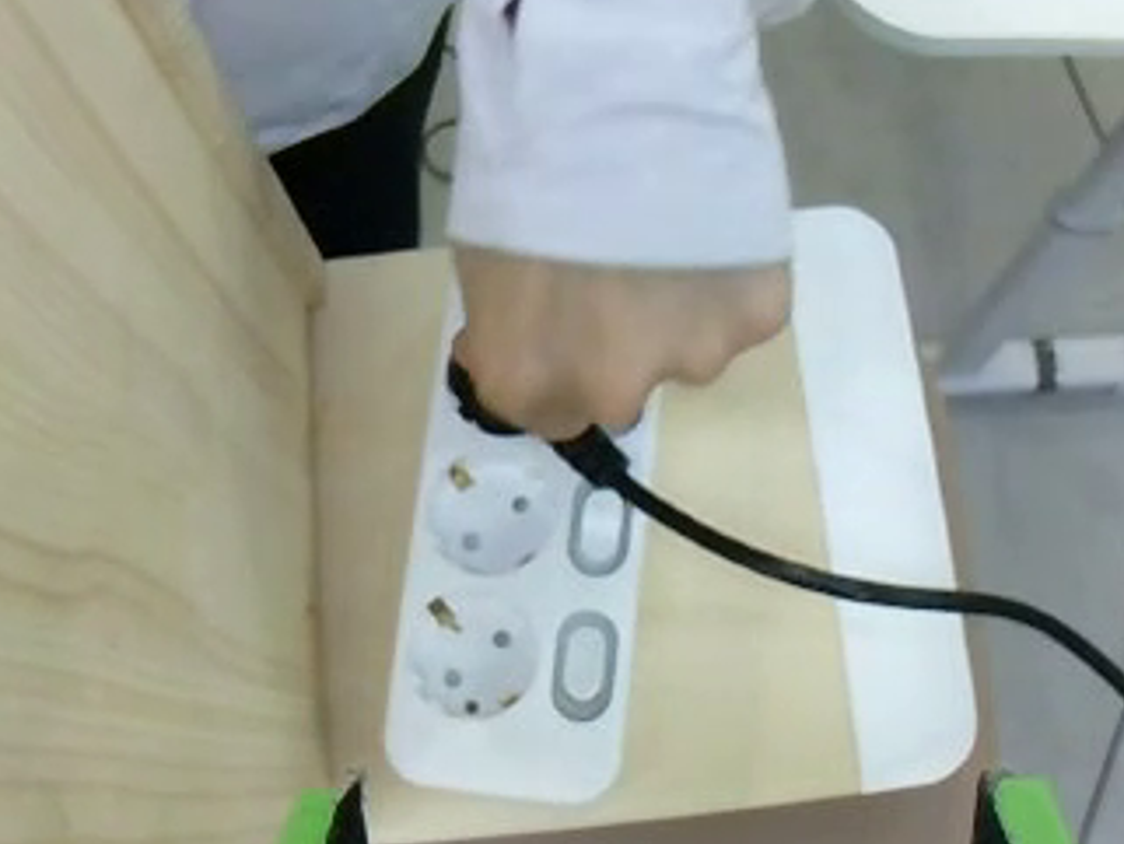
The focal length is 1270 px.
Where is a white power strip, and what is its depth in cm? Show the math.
Position in the image: (523, 565)
Endpoints: (411, 538), (641, 566)
Apparent size = √((641 − 411)² + (566 − 538)²) = 232 px
Actual size ≈ 7.0 cm
Distance from the camera = focal length × actual size ÷ apparent size = 1270 × 7.0 ÷ 232 = 38.3 cm
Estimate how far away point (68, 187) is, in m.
0.21
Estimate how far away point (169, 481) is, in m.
0.26
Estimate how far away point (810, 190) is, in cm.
148.5
